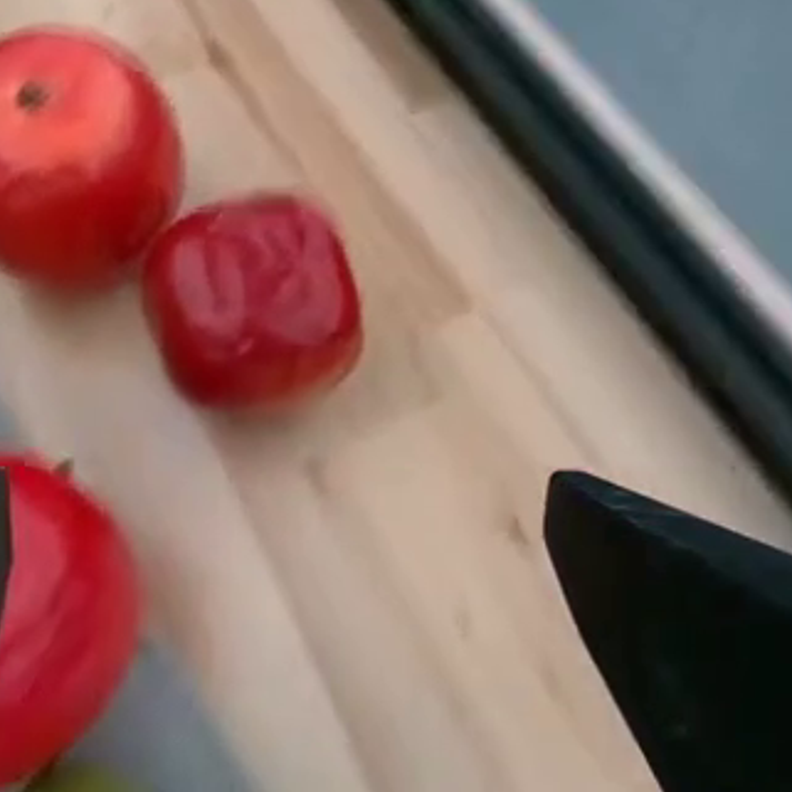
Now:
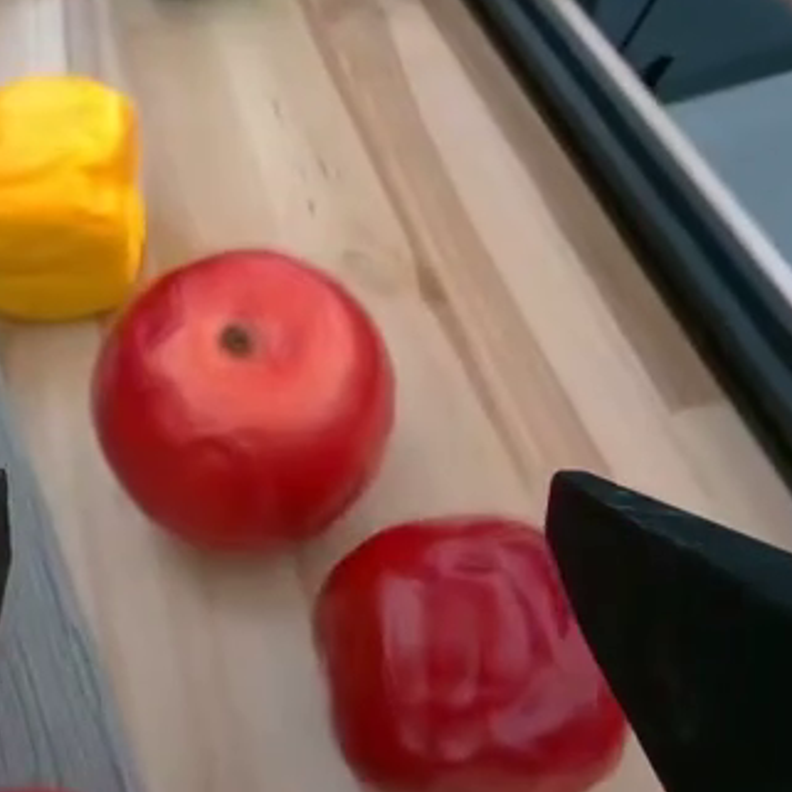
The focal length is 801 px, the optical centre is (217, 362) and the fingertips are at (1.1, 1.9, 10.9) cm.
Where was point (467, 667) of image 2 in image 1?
[237, 289]
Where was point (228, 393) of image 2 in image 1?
[30, 138]
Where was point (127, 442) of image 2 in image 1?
out of view
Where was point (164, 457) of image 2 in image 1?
out of view
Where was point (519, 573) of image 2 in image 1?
[271, 224]
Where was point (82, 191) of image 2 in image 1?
out of view
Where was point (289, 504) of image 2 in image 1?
[107, 228]
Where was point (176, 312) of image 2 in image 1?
out of view
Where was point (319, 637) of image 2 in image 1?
[149, 322]
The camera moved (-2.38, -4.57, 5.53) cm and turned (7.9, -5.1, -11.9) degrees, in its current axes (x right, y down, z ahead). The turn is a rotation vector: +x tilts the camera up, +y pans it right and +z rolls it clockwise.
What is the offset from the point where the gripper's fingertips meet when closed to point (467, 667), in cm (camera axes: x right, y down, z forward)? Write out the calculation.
In image 1: (237, 289)
Lens distortion: small
With the camera's turn undone = (237, 289) rotated by (-7.9, 5.1, 11.9) degrees = (311, 412)
Disparity in y = 412 − 667 = -255 px
Pixels from centre = 412 − 362 = 50 px
Depth = (focal length × move down − pixels from centre × move ahead) / disparity = (801 × (-4.57) − 50 × 5.53) / (-255) = (-3660.57 − 276.5) / (-255) = -3937.07 / (-255) = 15.4 cm
Right of the camera = (x − centre x) × depth / focal length = (467 − 217) × 15.4 / 801 = 4.8 cm
Down from the camera = (y − centre y) × depth / focal length = (667 − 362) × 15.4 / 801 = 5.9 cm
Offset = (right, down, depth) − fingertips = (4.8, 5.9, 15.4) − (1.1, 1.9, 10.9) = (3.7, 4.0, 4.5) cm
Is that point where the fingertips would close? no
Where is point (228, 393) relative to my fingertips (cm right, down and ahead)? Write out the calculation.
In image 1: (30, 138)
Lens distortion: small
With the camera's turn undone = (30, 138) rotated by (-7.9, 5.1, 11.9) degrees = (144, 230)
Disparity in y = 230 − 393 = -163 px
Pixels from centre = 230 − 362 = -132 px
Depth = (focal length × move down − pixels from centre × move ahead) / disparity = (801 × (-4.57) − (-132) × 5.53) / (-163) = (-3660.57 − (-729.96)) / (-163) = -2930.61 / (-163) = 18.0 cm
Right of the camera = (x − centre x) × depth / focal length = (228 − 217) × 18.0 / 801 = 0.2 cm
Down from the camera = (y − centre y) × depth / focal length = (393 − 362) × 18.0 / 801 = 0.7 cm
Offset = (right, down, depth) − fingertips = (0.2, 0.7, 18.0) − (1.1, 1.9, 10.9) = (-0.9, -1.2, 7.1) cm
Is that point where the fingertips would close? no
